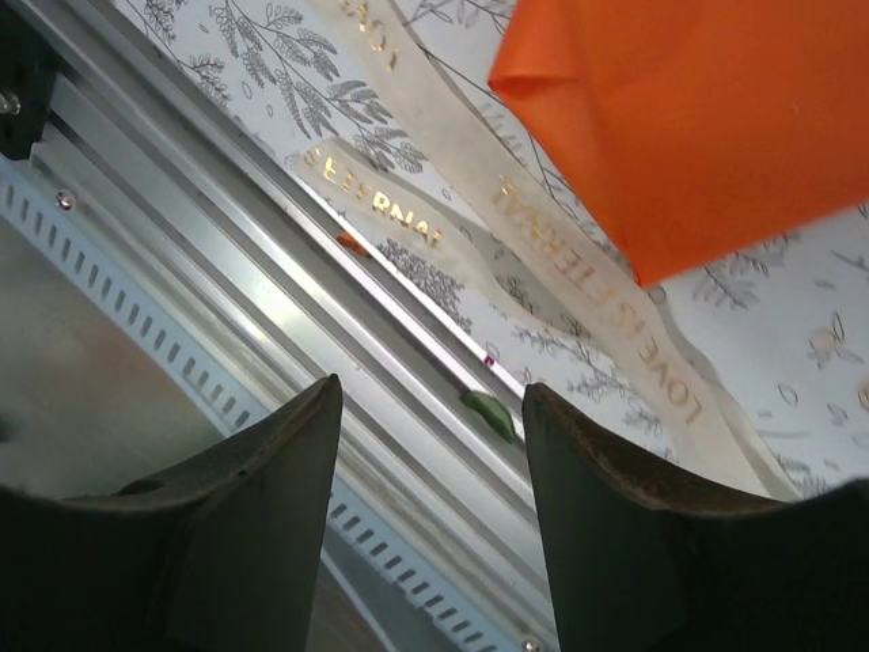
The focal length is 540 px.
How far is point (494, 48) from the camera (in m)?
0.182
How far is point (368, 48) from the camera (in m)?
0.198
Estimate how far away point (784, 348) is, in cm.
18.5
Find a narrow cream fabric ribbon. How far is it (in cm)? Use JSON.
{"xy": [720, 447], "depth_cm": 20.9}
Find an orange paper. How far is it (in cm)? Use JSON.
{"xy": [704, 122], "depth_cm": 14.8}
